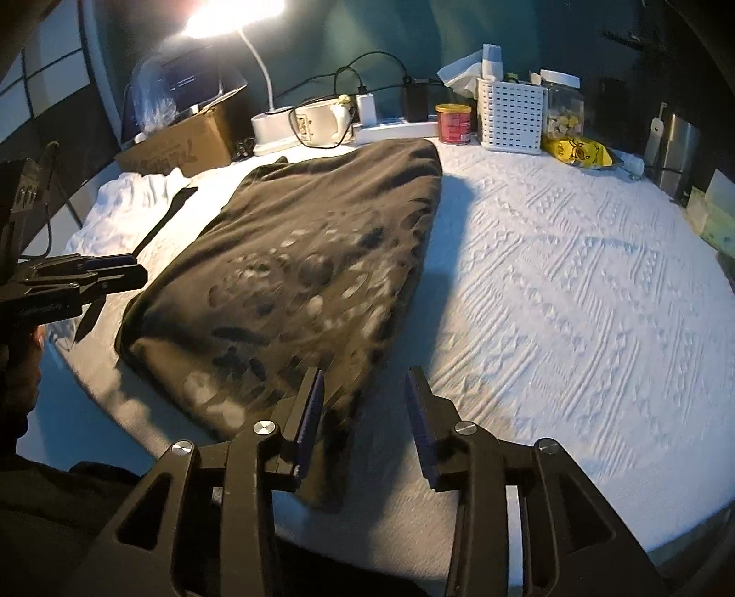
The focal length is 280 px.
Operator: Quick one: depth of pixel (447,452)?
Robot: Estimated at 70 mm.
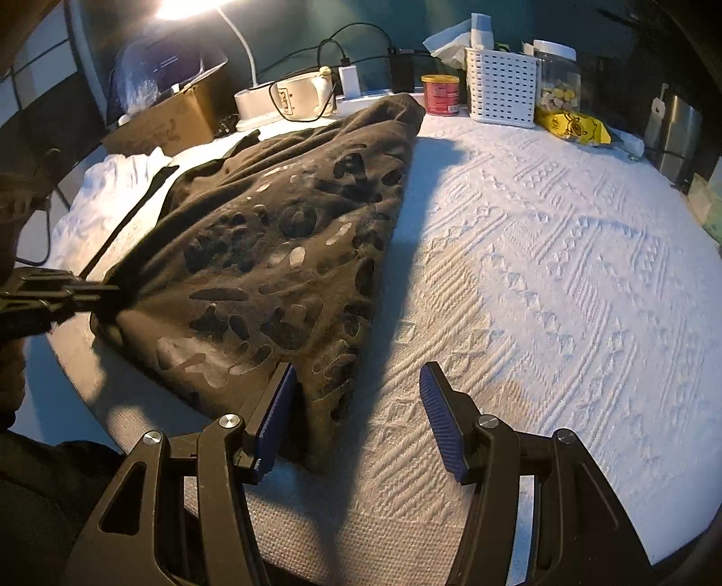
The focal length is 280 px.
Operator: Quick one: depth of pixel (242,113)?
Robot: Estimated at 435 mm.
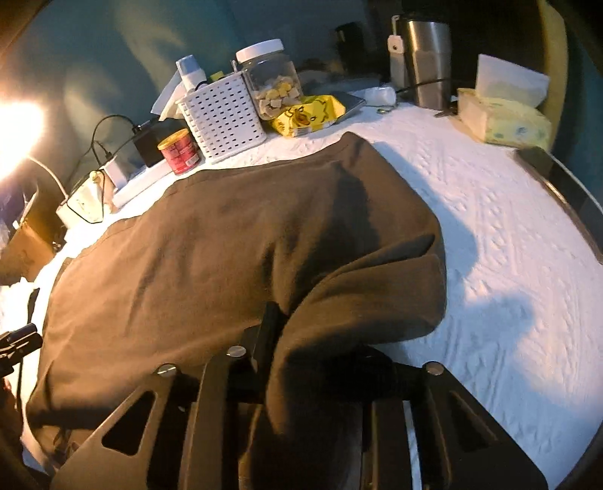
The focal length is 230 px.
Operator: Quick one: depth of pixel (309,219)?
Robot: Estimated at 149 mm.
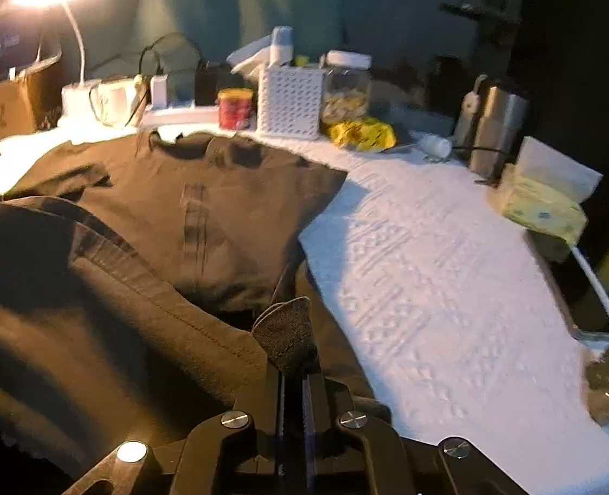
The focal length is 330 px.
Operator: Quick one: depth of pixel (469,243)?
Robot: Estimated at 321 mm.
